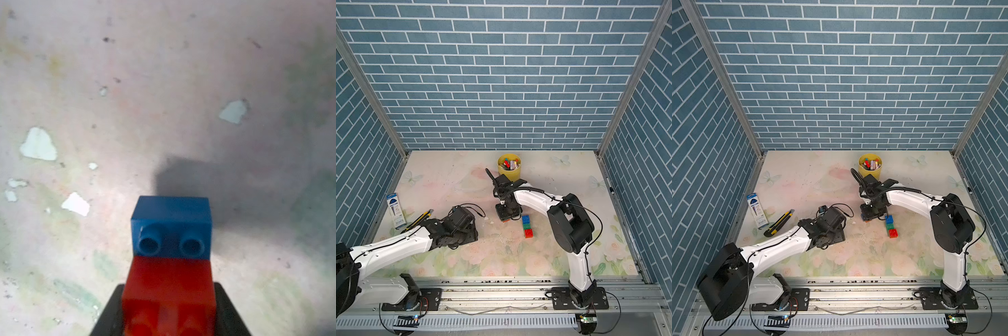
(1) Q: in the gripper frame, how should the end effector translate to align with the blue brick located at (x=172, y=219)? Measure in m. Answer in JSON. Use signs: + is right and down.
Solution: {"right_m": 0.004, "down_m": -0.027}
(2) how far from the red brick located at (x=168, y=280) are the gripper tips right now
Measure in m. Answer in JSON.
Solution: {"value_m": 0.014}
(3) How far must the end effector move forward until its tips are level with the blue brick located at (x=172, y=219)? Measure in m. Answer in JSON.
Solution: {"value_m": 0.009}
